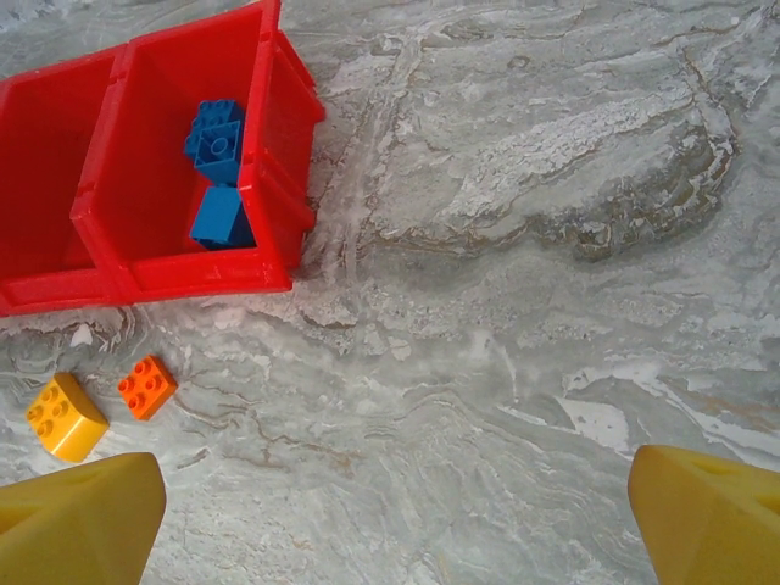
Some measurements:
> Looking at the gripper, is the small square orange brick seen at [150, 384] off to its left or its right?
left
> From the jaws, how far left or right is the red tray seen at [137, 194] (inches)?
6.7 inches left to line up with the red tray seen at [137, 194].
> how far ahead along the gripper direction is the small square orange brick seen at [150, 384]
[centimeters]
It's 18.9 centimeters.
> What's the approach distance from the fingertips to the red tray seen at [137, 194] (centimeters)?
About 24.5 centimeters, forward only.
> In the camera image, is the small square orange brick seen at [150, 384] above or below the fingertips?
The small square orange brick seen at [150, 384] appears above the fingertips in the camera image.
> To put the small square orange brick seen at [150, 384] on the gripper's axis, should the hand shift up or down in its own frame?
To aim directly at the small square orange brick seen at [150, 384], the end effector must shift, in its own frame, down.
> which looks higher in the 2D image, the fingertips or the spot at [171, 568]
The fingertips are higher in the 2D image.
